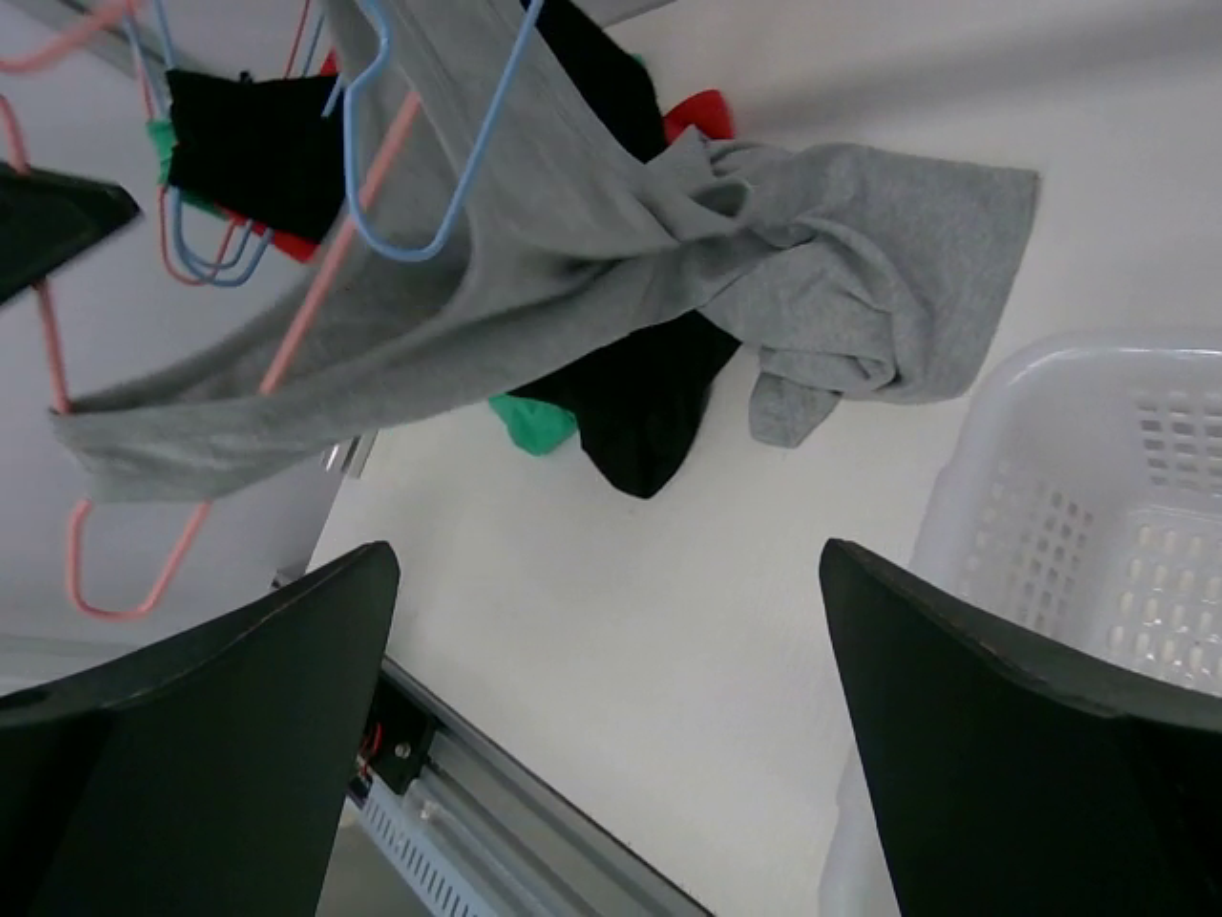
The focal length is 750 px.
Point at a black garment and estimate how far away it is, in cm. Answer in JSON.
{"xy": [256, 151], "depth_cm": 36.2}
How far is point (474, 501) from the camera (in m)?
0.69
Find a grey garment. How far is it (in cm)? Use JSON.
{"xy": [583, 247], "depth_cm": 35.6}
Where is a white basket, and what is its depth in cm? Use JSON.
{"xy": [1072, 524], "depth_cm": 32.5}
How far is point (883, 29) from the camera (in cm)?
54.3
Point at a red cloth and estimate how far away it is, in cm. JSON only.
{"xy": [711, 104], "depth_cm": 61.9}
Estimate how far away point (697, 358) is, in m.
0.53
